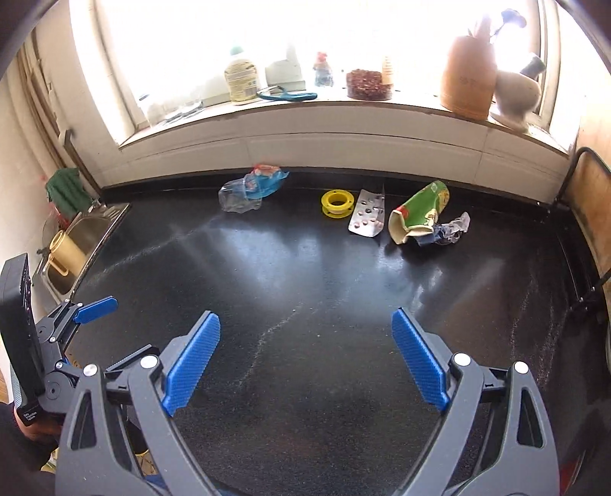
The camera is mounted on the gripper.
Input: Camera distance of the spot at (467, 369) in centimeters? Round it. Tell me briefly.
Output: Somewhere near 6 cm.
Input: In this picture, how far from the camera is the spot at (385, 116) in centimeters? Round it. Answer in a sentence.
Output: It's about 32 cm away.
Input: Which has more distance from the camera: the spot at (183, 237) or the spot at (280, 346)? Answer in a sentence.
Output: It's the spot at (183, 237).
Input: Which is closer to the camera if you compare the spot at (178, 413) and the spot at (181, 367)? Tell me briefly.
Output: Closer: the spot at (181, 367)
